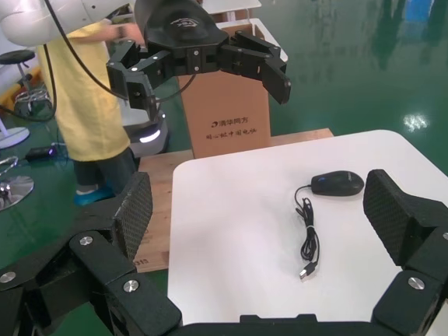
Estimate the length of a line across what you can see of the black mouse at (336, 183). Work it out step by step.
Real size ≈ 5.4 cm
Edge pixels: (336, 171), (336, 196)
Size in the image = 196 - 171 = 25 px
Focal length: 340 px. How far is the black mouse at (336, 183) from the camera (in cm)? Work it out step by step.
Depth = focal length · real size / size in the image = 340 · 5.4 / 25 = 73.4 cm
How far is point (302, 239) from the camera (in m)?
0.625
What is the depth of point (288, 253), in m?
0.603
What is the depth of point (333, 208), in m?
0.684
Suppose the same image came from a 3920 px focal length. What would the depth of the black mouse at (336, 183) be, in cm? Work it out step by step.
Depth = focal length · real size / size in the image = 3920 · 5.4 / 25 = 846.7 cm
